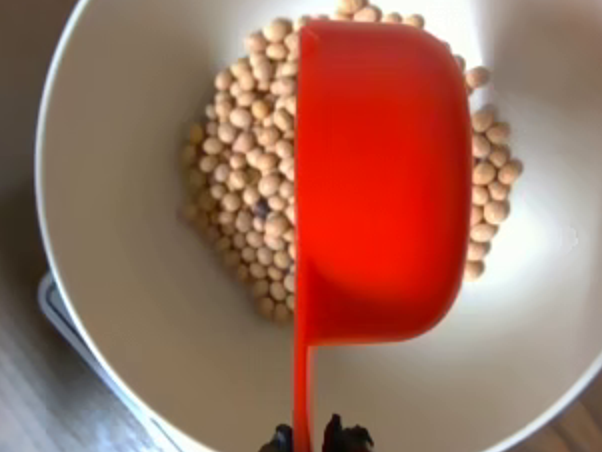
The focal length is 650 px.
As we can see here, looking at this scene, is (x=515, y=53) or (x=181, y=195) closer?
(x=515, y=53)

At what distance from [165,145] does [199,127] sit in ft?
0.047

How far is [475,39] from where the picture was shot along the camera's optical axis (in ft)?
0.692

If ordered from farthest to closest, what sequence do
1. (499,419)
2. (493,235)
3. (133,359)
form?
(493,235)
(133,359)
(499,419)

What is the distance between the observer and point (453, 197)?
96 mm

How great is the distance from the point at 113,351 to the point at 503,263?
0.128 m

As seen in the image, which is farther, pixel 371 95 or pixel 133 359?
pixel 133 359

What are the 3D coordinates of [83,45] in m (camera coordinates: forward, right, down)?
(0.186, -0.062, -0.051)

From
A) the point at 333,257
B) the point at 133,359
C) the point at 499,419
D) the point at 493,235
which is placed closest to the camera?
the point at 333,257

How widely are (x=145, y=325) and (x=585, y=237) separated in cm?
13.3

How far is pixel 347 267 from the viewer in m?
0.093

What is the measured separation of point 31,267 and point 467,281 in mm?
204

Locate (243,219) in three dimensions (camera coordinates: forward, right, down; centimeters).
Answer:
(23.4, -2.1, -0.2)

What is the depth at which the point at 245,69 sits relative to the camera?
9.02 inches

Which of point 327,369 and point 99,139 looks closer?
point 99,139

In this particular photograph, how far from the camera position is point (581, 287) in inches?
6.95

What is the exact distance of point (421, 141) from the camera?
0.095 meters

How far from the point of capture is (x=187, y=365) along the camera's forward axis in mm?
204

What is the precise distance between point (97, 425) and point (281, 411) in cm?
14.5

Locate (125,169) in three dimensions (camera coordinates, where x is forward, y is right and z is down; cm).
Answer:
(21.4, -5.8, -1.9)

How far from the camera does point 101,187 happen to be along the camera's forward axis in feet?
0.674

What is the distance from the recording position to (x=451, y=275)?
0.320 ft

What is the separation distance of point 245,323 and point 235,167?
0.056 metres
